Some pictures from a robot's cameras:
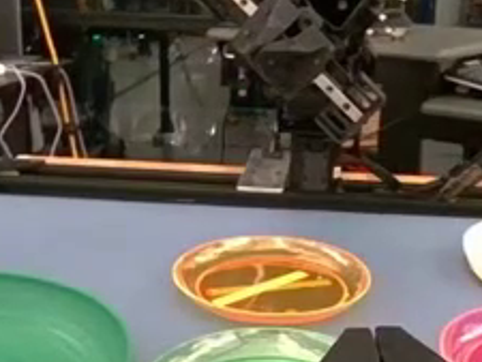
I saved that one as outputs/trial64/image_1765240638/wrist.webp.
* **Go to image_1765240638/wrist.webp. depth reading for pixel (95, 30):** 11 feet
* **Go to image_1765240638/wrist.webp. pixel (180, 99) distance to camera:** 12 feet
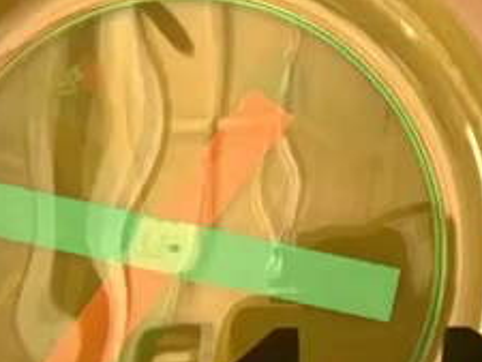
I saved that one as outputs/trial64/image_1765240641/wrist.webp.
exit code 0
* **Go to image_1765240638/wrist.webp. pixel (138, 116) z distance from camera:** 11 feet
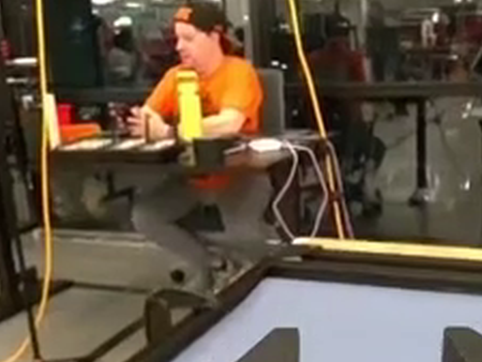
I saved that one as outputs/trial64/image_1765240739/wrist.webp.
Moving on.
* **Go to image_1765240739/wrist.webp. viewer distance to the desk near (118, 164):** 8 feet
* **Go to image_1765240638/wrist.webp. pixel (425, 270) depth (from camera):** 2 feet
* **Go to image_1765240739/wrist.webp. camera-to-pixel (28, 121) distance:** 8 feet
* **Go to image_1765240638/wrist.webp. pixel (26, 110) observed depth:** 7 feet
